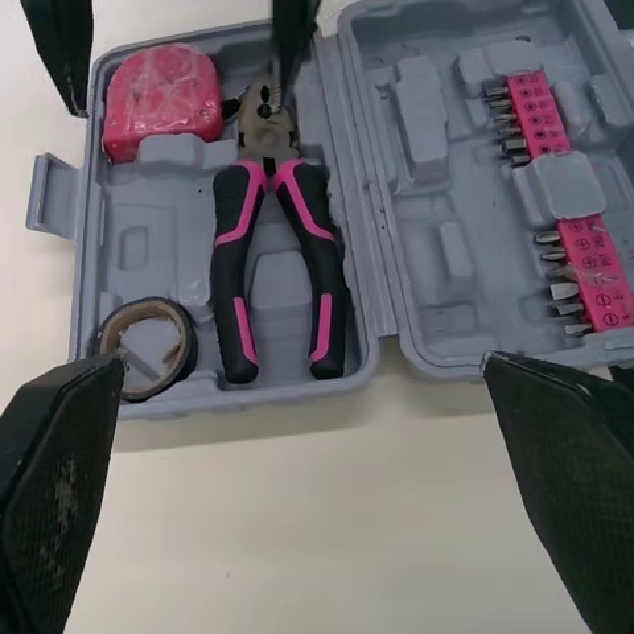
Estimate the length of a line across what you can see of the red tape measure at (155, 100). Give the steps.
Real size ≈ 5.8 cm
Edge pixels: (105, 113), (219, 84)
Size in the image = sqrt((219 - 105)^2 + (113 - 84)^2) = 118 px
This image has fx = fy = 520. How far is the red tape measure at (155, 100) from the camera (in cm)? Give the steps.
Depth = focal length * real size / size in the image = 520 * 5.8 / 118 = 25.6 cm
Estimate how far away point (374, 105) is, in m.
0.235
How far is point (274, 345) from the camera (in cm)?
21.0
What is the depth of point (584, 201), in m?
0.197
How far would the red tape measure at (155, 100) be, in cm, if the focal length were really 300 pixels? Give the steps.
Depth = focal length * real size / size in the image = 300 * 5.8 / 118 = 14.7 cm
